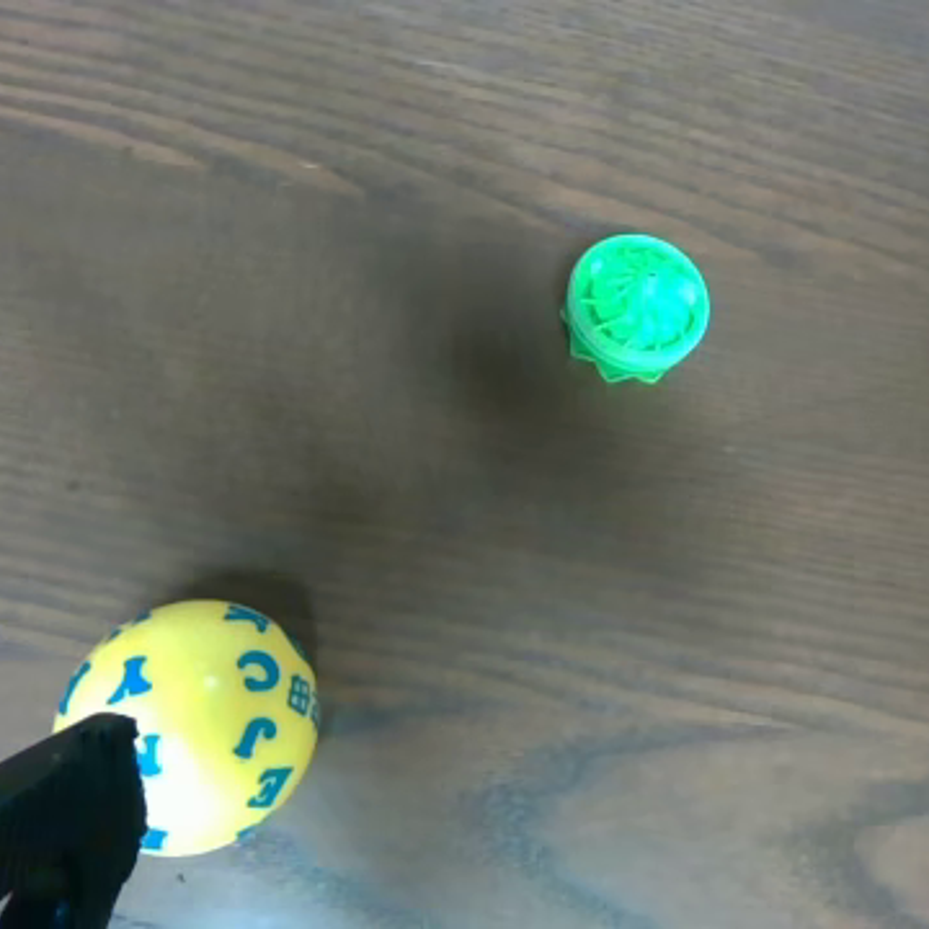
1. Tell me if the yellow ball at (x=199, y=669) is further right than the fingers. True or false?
False.
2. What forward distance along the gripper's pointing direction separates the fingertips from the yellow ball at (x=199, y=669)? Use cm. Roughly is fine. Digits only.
9
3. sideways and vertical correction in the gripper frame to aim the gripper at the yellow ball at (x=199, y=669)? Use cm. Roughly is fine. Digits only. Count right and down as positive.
[-8, 6]
